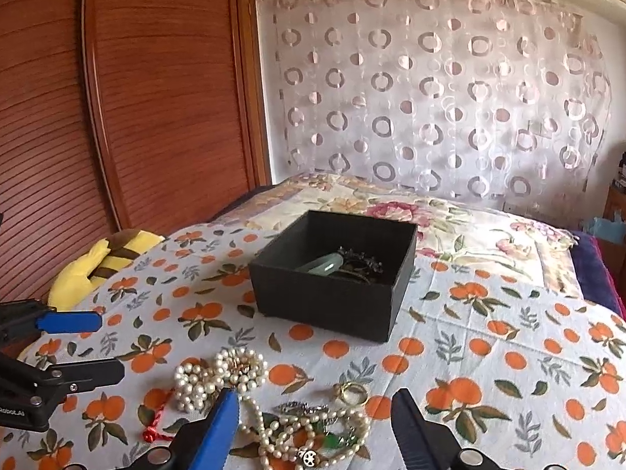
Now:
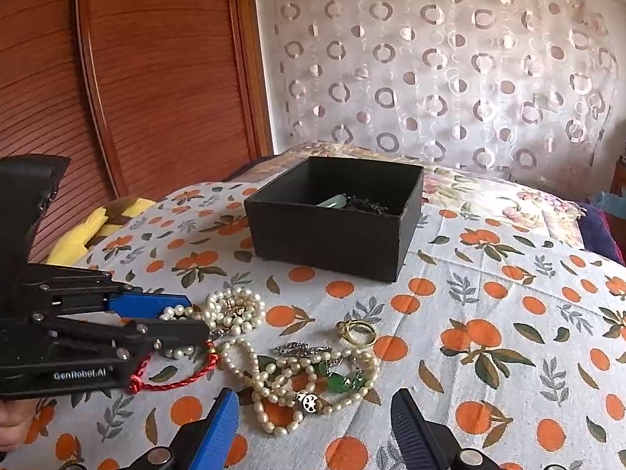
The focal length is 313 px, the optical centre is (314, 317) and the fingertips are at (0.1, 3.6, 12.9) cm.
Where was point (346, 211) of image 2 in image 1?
[341, 276]
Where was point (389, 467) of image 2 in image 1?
out of view
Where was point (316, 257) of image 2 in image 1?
[314, 318]
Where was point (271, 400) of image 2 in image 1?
[276, 456]
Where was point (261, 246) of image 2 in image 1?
[263, 304]
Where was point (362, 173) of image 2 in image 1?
[359, 227]
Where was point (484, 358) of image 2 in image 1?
[464, 415]
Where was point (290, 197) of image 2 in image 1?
[290, 252]
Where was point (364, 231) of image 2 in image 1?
[358, 297]
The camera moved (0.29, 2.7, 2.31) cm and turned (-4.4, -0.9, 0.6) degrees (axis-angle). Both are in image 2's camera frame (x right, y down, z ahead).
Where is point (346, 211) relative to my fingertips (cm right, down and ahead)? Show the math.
In image 1: (341, 276)
Lens distortion: too large to triangulate
Estimated depth: about 20.4 cm
Right of the camera: about 2.1 cm
Down from the camera: about -7.2 cm
Offset = (right, down, depth) - fingertips = (2.1, -7.2, 20.4) - (0.1, 3.6, 12.9) = (2.0, -10.8, 7.5) cm
Between the fingers? no
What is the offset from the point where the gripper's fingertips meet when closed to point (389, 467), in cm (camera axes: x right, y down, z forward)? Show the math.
In image 1: out of view, so can't triangulate
Estimated depth: about 13.6 cm
Right of the camera: about 3.6 cm
Down from the camera: about 7.2 cm
Offset = (right, down, depth) - fingertips = (3.6, 7.2, 13.6) - (0.1, 3.6, 12.9) = (3.5, 3.6, 0.7) cm
Between the fingers? no
